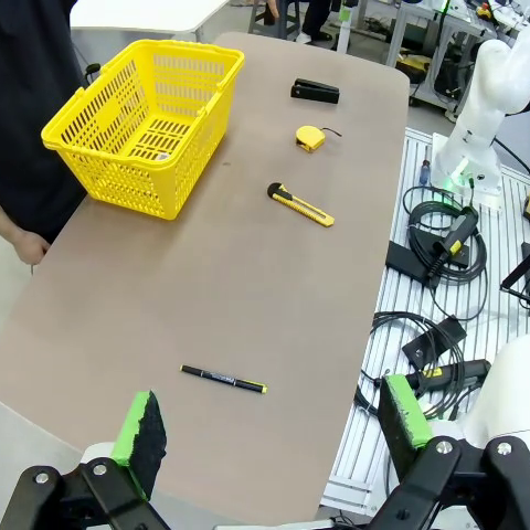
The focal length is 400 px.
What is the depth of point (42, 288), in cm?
66.0
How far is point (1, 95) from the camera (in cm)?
60.4
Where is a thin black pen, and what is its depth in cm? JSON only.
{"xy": [224, 380], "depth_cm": 58.5}
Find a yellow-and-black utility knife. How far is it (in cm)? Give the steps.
Pixel: (299, 204)
Edge pixels: (269, 187), (334, 222)
Size in the image = sqrt((334 - 269)**2 + (222 - 187)**2) = 74 px
Real size ~ 14.3 cm
Distance from the camera = focal length * real size / size in the image = 400 * 14.3 / 74 = 77.3 cm
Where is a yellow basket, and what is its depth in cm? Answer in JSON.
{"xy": [145, 120], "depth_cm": 85.7}
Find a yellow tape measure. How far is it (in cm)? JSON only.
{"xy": [310, 138], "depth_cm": 82.5}
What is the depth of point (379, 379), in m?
0.732
